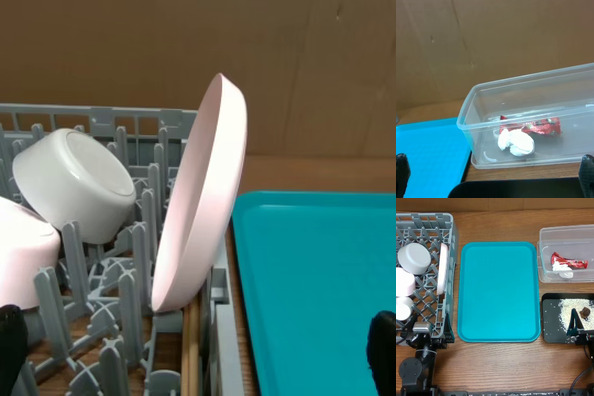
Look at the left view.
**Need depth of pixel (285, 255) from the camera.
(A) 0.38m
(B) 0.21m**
A

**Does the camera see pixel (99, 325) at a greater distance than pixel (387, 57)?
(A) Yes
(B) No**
B

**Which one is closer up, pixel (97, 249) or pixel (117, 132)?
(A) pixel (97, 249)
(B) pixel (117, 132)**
A

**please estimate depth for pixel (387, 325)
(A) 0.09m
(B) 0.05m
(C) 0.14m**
A

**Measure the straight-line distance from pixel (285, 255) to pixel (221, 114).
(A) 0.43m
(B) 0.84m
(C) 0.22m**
C

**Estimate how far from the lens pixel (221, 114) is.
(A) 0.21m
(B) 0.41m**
A

